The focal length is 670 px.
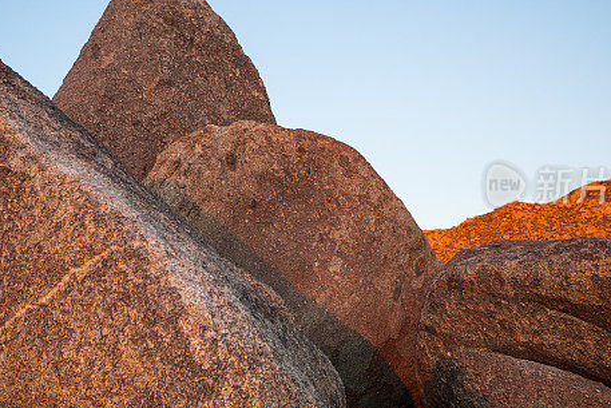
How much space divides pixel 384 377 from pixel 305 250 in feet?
3.33

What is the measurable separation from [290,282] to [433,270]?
47.1 inches

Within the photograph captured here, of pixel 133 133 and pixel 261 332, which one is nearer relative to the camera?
pixel 261 332

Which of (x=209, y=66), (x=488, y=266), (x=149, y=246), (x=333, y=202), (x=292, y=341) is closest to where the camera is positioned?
(x=149, y=246)

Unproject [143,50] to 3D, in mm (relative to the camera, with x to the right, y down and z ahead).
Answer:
(-1214, -1155, 4917)

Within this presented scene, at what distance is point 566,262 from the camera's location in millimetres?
3349

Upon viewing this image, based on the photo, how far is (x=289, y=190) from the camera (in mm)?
4284

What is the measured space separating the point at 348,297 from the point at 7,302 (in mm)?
2494

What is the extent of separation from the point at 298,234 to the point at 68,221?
2.29 meters

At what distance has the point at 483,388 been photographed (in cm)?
348

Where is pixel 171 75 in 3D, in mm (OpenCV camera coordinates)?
(-999, -959, 4914)

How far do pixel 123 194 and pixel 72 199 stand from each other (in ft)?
0.74

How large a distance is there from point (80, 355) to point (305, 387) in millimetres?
706

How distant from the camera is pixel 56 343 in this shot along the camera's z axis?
6.50 ft

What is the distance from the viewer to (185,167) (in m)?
3.93

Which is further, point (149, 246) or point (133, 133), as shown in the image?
point (133, 133)

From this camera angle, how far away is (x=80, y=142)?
2533mm

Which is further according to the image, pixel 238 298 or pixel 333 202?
pixel 333 202

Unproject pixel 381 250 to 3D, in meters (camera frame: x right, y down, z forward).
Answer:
(0.49, 0.30, 4.46)

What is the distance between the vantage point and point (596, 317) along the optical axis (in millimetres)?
3298

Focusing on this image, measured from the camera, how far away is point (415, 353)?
396 centimetres

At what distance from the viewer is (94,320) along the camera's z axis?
77.0 inches

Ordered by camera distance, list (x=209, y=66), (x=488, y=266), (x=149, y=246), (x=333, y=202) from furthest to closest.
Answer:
1. (x=209, y=66)
2. (x=333, y=202)
3. (x=488, y=266)
4. (x=149, y=246)
